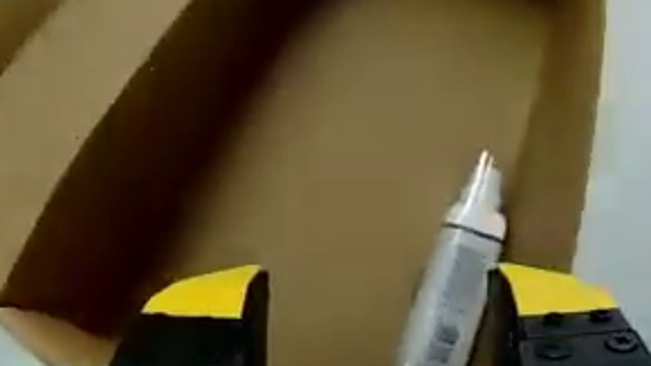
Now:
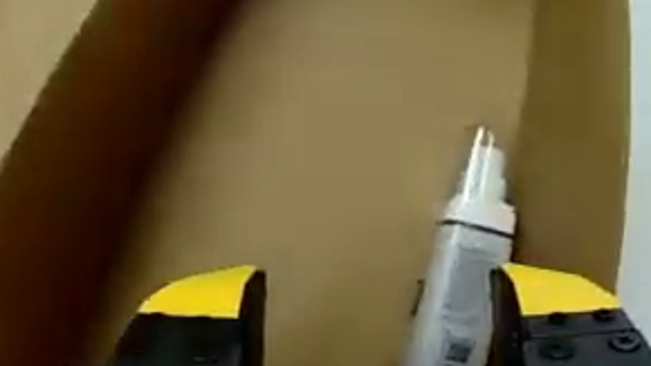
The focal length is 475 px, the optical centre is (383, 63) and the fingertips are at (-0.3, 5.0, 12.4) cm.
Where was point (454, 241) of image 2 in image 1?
[455, 242]
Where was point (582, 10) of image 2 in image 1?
[573, 53]
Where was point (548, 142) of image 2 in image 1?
[540, 162]
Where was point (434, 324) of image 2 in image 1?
[430, 310]
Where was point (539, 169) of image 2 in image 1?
[530, 187]
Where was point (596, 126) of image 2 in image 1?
[571, 152]
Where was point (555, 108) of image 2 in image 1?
[546, 136]
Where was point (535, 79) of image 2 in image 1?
[536, 111]
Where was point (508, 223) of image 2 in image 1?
[500, 230]
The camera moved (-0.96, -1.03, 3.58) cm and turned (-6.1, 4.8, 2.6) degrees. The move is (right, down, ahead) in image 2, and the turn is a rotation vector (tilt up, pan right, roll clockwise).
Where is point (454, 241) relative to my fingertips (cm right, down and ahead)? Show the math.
Same point in image 1: (455, 242)
Lens distortion: small
Without the rotation = (455, 242) rotated by (6.1, -4.8, -2.6) degrees = (420, 182)
Shift in y = 182 - 241 = -59 px
Pixels from centre = 182 - 63 = 119 px
Depth = (focal length * move down - pixels from centre * move ahead) / shift = (475 * (-1.03) - 119 * 3.58) / (-59) = (-489.25 - 426.02) / (-59) = -915.27 / (-59) = 15.5 cm
Right of the camera ~ 2.5 cm
Down from the camera ~ 6.2 cm
From the fingertips = (right, down, depth) - fingertips = (2.5, 6.2, 15.5) - (-0.3, 5.0, 12.4) = (2.8, 1.2, 3.1) cm
Between the fingers? no
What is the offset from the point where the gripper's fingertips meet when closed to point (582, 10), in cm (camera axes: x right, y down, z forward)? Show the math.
Same point in image 1: (573, 53)
Lens distortion: large, but it has little effect on this depth
Without the rotation = (573, 53) rotated by (6.1, -4.8, -2.6) degrees = (528, -4)
Shift in x = 528 - 582 = -54 px
Pixels from centre = 528 - 383 = 145 px
Depth = (focal length * move right - pixels from centre * move ahead) / shift = (475 * (-0.96) - 145 * 3.58) / (-54) = (-456 - 519.1) / (-54) = -975.1 / (-54) = 18.1 cm
Right of the camera ~ 8.1 cm
Down from the camera ~ -2.2 cm
From the fingertips = (right, down, depth) - fingertips = (8.1, -2.2, 18.1) - (-0.3, 5.0, 12.4) = (8.4, -7.2, 5.7) cm
Between the fingers? no
